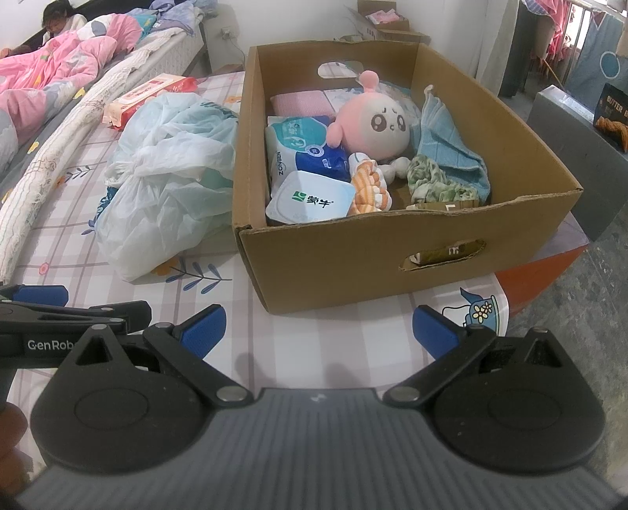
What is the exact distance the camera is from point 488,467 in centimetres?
3.2

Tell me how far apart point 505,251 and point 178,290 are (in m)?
0.306

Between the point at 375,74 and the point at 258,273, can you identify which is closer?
the point at 258,273

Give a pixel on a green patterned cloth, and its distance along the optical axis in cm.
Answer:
(432, 181), 29.9 cm

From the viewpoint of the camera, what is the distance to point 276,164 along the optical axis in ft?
0.963

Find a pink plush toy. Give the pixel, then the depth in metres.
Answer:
[373, 122], 0.301 metres

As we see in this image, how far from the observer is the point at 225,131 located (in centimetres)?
24.8

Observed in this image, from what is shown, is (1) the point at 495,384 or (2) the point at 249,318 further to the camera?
(2) the point at 249,318

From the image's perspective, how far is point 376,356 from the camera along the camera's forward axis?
8.79 inches

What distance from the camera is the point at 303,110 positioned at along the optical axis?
0.388m

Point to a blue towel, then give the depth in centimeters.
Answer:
[448,149], 31.7 centimeters

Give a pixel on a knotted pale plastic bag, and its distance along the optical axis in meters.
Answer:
[169, 177], 0.235 meters

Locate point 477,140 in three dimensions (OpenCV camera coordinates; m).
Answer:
(0.194, -0.126, 0.309)

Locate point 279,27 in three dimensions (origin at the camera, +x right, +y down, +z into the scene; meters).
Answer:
(-0.264, -1.384, 1.510)

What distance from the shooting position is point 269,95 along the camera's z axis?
0.435 meters

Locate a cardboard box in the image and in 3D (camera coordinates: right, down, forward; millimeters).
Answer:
(353,251), at (20, 6, 180)

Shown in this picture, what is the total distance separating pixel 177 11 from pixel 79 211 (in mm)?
1464

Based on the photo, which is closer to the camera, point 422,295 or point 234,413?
point 234,413

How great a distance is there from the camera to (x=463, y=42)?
1.150 m

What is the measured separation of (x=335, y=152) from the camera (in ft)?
1.021

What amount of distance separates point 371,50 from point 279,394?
49.3cm

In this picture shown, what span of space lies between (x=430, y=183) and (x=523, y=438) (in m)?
0.289
